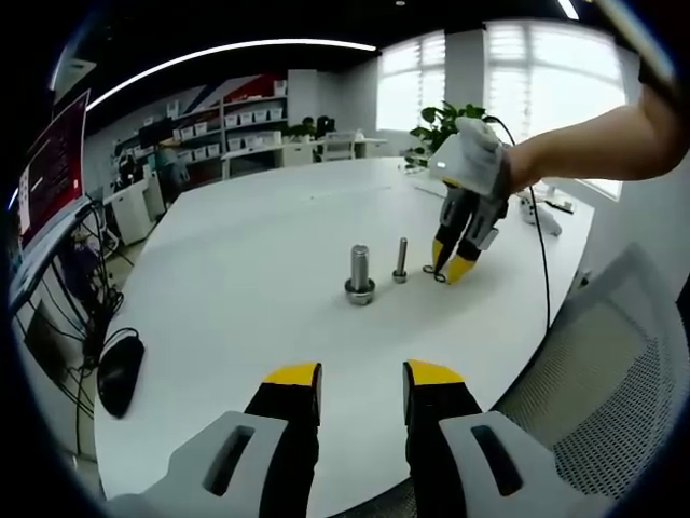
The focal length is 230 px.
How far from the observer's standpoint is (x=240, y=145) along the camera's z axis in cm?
410.1

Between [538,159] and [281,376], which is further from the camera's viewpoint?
[538,159]

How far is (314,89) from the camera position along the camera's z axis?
4077 mm

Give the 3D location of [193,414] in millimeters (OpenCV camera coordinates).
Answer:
(-153, 141, 133)

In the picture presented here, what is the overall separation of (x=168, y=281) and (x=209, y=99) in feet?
18.59

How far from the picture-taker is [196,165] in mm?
3706

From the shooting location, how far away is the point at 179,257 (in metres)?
0.35

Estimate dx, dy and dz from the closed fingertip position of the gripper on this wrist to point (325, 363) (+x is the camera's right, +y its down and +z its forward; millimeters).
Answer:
(-29, 45, 76)

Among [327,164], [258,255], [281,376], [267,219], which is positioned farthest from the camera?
[327,164]

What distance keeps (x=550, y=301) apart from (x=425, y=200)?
0.43 meters

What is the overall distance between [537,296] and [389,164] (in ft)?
3.28

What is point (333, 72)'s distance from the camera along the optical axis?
4028 mm

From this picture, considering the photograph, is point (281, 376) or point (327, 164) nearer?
point (281, 376)

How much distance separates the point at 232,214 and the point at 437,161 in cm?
51.5

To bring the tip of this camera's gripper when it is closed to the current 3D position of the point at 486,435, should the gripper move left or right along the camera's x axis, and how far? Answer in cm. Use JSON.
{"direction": "right", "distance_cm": 4.3}

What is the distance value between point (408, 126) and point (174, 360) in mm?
4020

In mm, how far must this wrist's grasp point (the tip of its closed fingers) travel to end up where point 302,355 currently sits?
106

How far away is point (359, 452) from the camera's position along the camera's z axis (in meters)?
0.13

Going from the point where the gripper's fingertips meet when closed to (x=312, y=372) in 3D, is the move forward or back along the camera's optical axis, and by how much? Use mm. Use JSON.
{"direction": "back", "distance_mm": 36}

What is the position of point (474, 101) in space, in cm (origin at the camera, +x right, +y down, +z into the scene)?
(131.1, -180.9, 185.2)

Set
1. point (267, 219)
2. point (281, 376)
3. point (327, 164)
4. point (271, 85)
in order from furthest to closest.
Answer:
1. point (271, 85)
2. point (327, 164)
3. point (267, 219)
4. point (281, 376)

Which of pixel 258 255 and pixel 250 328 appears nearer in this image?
pixel 250 328

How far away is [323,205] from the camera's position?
0.55m

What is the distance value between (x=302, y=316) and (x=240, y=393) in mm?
112

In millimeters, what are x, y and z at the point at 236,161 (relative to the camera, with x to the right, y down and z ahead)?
(-2369, -1960, 3657)

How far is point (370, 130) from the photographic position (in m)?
4.04

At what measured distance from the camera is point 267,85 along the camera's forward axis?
369.5cm
